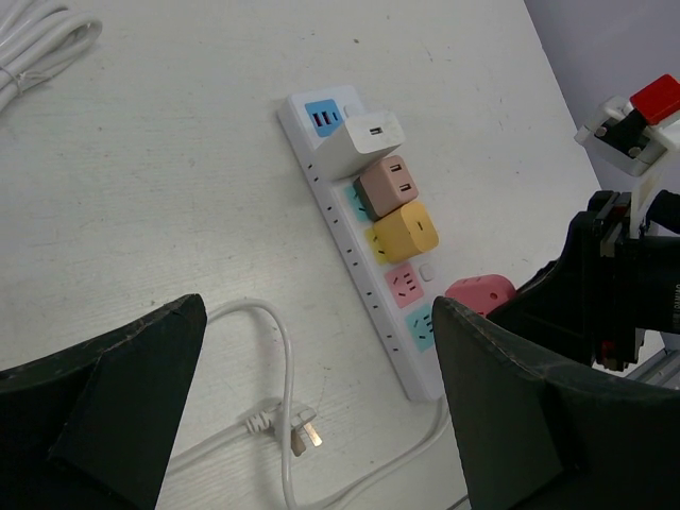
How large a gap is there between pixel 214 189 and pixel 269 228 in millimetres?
56

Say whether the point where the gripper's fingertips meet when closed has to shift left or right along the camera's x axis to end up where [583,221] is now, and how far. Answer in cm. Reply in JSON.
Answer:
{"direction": "right", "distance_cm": 14.9}

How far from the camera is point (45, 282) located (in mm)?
272

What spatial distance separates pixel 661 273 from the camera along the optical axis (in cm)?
22.3

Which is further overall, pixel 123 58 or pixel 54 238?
pixel 123 58

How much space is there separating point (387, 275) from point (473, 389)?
0.261 meters

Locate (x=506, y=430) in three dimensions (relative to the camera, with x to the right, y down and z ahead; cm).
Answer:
(3.6, 3.6, 8.7)

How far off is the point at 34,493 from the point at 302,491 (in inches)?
11.13

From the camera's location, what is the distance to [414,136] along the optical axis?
47.3 centimetres

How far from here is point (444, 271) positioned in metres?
0.442

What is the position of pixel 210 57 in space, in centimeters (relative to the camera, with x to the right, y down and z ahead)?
(-10.9, -18.1, 37.3)

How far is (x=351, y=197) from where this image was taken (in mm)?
368

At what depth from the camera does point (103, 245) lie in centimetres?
29.4

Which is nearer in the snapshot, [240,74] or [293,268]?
[293,268]

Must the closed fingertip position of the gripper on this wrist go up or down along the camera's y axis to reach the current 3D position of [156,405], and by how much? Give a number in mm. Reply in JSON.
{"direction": "down", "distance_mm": 23}

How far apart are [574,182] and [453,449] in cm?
43.9

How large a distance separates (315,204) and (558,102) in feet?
1.615

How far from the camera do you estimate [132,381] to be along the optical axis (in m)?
0.098

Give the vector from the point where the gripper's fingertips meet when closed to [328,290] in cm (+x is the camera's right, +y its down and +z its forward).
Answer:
(0.2, 1.1, 22.1)

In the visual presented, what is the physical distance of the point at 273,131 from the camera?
38.5cm

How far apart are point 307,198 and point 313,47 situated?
0.173 metres

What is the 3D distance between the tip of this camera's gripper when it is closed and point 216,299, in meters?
0.192

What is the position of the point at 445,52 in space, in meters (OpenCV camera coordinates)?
(0.148, -0.269, 0.541)

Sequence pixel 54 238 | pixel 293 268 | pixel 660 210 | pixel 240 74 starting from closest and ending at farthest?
pixel 660 210 < pixel 54 238 < pixel 293 268 < pixel 240 74

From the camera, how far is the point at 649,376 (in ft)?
1.904

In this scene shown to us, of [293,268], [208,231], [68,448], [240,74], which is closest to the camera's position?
[68,448]

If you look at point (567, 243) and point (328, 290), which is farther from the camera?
point (328, 290)
